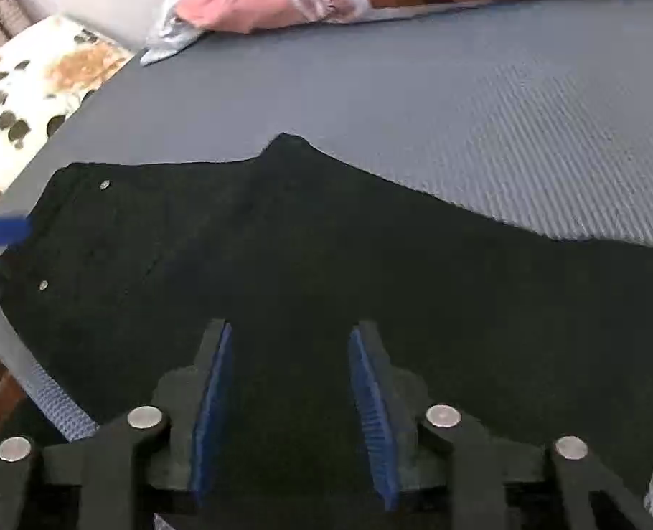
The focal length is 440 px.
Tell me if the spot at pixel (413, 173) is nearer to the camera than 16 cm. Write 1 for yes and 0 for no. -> 0
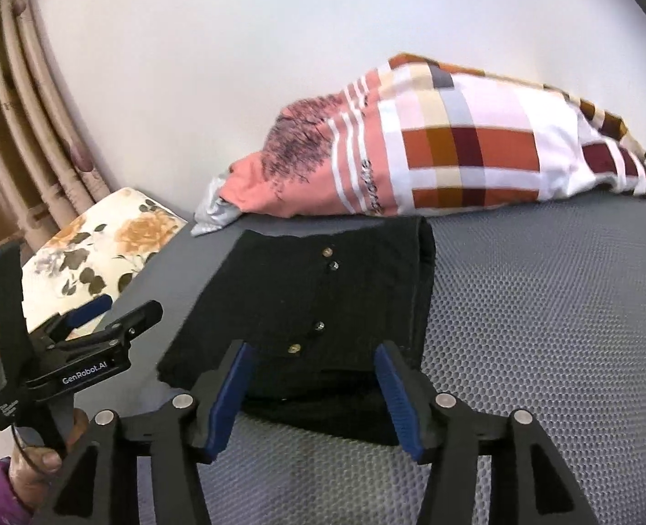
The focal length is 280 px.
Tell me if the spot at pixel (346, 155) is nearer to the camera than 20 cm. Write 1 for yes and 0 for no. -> 0
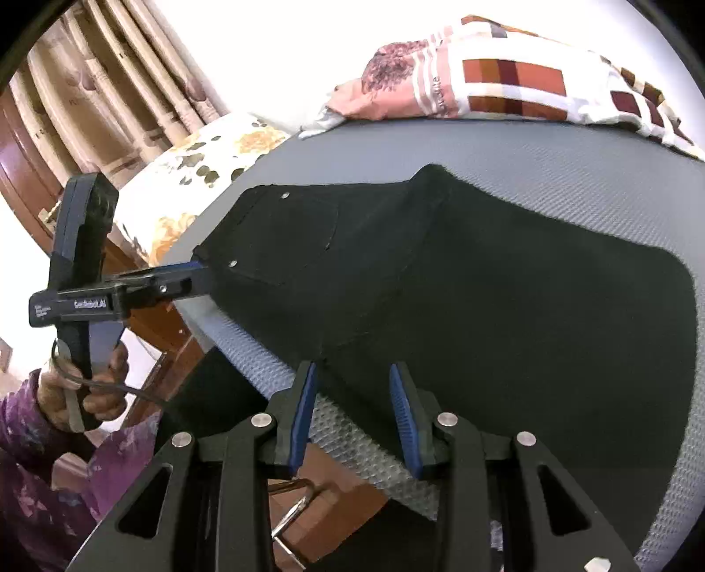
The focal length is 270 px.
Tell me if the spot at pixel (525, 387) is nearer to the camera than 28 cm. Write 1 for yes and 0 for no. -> 1
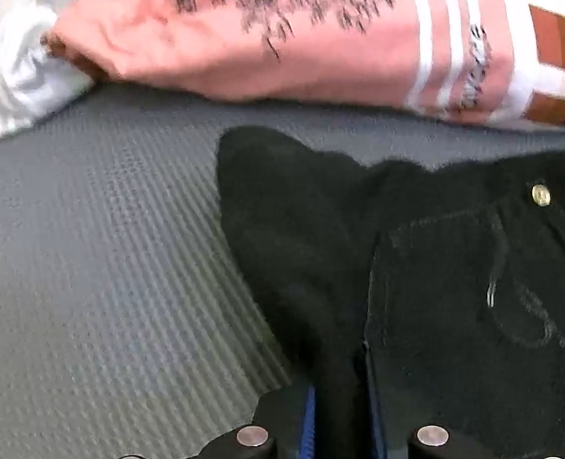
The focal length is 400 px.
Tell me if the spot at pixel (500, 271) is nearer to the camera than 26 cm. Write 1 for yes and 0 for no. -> 1
